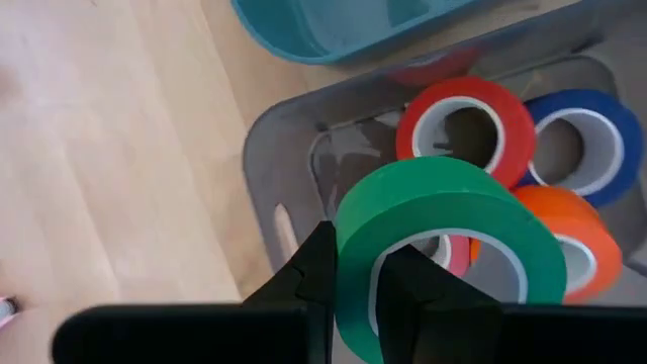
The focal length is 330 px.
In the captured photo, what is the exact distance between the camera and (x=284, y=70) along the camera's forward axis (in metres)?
0.210

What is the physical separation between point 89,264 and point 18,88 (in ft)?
0.470

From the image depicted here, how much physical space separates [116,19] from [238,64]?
0.096 metres

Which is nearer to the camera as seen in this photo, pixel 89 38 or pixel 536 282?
pixel 536 282

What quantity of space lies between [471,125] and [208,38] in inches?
6.88

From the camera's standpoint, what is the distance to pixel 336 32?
19.9 centimetres

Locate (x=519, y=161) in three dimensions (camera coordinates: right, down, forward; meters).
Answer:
(0.089, -0.009, 0.148)

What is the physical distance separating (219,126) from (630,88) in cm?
23.8

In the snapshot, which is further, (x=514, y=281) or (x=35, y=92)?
(x=35, y=92)

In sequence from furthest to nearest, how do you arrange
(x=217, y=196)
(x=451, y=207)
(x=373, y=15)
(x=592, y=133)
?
1. (x=217, y=196)
2. (x=373, y=15)
3. (x=592, y=133)
4. (x=451, y=207)

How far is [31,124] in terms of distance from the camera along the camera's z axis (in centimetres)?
24.8

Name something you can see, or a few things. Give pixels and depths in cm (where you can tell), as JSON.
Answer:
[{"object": "green tape ring", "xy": [444, 238]}, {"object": "teal bin", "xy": [334, 24], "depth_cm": 19.8}]

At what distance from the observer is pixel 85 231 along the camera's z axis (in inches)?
9.80

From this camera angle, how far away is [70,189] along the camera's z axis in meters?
0.247

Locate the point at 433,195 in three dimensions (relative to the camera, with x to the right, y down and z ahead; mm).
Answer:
(26, 4, 77)

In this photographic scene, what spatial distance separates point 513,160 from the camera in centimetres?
14.9

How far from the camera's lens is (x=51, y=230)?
0.254m

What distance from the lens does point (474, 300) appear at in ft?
0.195
